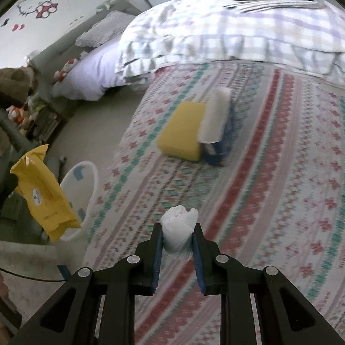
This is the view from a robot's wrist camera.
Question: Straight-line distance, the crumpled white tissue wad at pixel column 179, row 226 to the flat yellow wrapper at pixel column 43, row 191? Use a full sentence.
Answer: Between the crumpled white tissue wad at pixel column 179, row 226 and the flat yellow wrapper at pixel column 43, row 191, the distance is 18.4 centimetres.

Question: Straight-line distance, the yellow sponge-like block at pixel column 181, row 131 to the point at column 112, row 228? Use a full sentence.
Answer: Between the yellow sponge-like block at pixel column 181, row 131 and the point at column 112, row 228, the distance is 17.0 centimetres.

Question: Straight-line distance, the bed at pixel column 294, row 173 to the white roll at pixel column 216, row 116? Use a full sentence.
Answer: Between the bed at pixel column 294, row 173 and the white roll at pixel column 216, row 116, the distance is 11.8 centimetres.

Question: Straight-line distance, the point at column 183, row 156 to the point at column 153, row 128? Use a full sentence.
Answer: Between the point at column 183, row 156 and the point at column 153, row 128, the distance is 10.4 centimetres.

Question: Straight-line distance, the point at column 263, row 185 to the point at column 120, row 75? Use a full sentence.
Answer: Between the point at column 263, row 185 and the point at column 120, row 75, the distance is 56.0 centimetres.

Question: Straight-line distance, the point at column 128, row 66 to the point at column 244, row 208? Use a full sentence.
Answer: Between the point at column 128, row 66 and the point at column 244, row 208, the distance is 50.2 centimetres.

